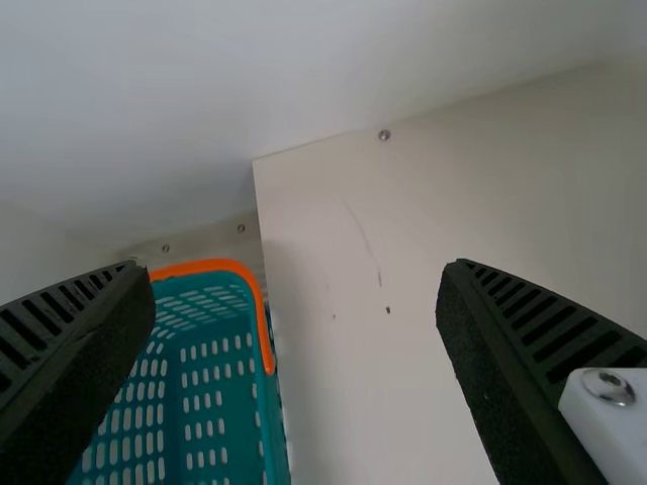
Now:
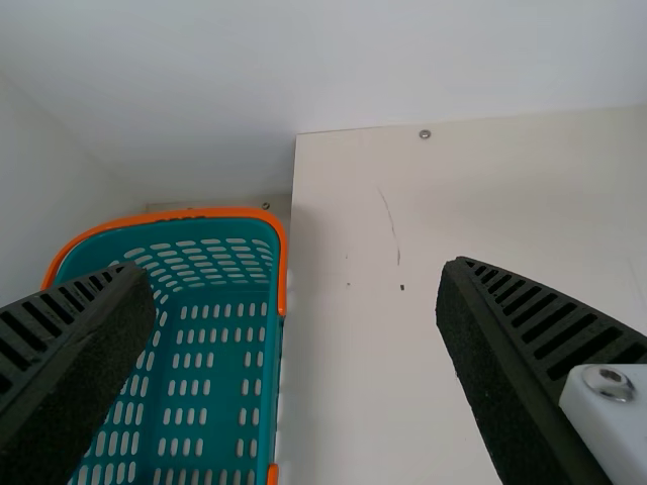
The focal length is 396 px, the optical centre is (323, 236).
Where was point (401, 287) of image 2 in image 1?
[388, 310]
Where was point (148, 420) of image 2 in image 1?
[171, 471]
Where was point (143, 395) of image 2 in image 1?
[160, 450]
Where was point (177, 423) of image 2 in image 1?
[200, 467]
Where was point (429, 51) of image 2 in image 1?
[368, 55]
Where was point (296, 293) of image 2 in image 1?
[284, 335]
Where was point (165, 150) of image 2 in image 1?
[121, 201]
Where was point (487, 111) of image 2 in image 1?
[445, 98]
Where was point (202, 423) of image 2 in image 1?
[224, 462]
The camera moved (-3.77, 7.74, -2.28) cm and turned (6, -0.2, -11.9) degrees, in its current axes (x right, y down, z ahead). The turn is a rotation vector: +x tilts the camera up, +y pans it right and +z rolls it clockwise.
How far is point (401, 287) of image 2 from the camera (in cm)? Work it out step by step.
Same point in image 1: (388, 310)
Lens distortion: small
Without the rotation = (388, 310) rotated by (-6, 0.2, 11.9) degrees = (370, 366)
Parallax in y = 366 − 287 = 79 px
Pixels from centre = 366 − 236 = 130 px
Depth = (focal length × move down − pixels from centre × move ahead) ÷ parallax = (396 × 7.74 − 130 × (-2.28)) ÷ 79 = (3065.04 − (-296.4)) ÷ 79 = 3361.44 ÷ 79 = 42.5 cm
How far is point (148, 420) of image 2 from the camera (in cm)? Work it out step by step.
Same point in image 1: (171, 471)
Lens distortion: small
Without the rotation = (171, 471) rotated by (-6, 0.2, 11.9) degrees = (110, 490)
Parallax in y = 490 − 420 = 70 px
Pixels from centre = 490 − 236 = 254 px
Depth = (focal length × move down − pixels from centre × move ahead) ÷ parallax = (396 × 7.74 − 254 × (-2.28)) ÷ 70 = (3065.04 − (-579.12)) ÷ 70 = 3644.16 ÷ 70 = 52.1 cm
